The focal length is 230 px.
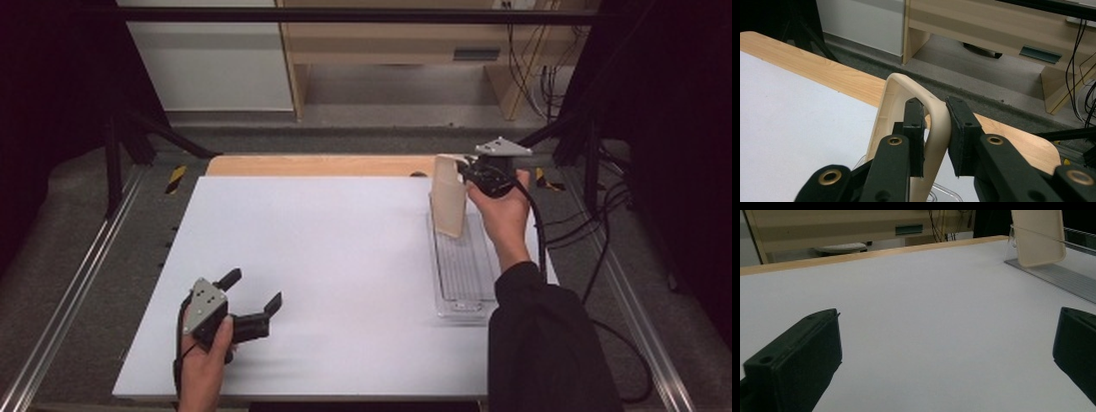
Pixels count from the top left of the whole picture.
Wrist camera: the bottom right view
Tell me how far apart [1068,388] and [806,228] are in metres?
1.43

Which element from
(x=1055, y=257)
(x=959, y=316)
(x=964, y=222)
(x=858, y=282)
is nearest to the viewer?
(x=959, y=316)

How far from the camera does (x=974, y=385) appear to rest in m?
0.20

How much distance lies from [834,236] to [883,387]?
1.37 metres

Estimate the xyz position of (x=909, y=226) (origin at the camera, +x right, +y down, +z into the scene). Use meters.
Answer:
(-0.057, -0.592, 1.566)

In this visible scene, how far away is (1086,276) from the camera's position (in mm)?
402

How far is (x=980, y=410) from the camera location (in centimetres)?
17.7

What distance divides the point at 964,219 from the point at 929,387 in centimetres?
174.5

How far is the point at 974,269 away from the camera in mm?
411

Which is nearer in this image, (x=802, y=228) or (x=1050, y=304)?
(x=1050, y=304)

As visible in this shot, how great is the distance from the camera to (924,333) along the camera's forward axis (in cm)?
25.3

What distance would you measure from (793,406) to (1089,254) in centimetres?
48.5

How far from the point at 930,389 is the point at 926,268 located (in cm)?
26.2

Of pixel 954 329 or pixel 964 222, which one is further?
pixel 964 222

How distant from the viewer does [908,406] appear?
0.18m

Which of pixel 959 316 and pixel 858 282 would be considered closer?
pixel 959 316

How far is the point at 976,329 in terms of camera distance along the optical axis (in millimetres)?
265

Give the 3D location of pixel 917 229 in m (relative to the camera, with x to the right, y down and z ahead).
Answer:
(-0.007, -0.584, 1.605)

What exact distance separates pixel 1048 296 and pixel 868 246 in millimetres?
1965

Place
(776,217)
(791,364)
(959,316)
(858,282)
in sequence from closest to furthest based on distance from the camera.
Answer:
(791,364) < (959,316) < (858,282) < (776,217)

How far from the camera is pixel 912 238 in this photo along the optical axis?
1.85 m

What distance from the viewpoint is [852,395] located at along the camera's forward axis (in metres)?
0.18

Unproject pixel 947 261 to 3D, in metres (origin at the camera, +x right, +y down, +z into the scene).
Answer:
(0.058, -0.097, 0.443)
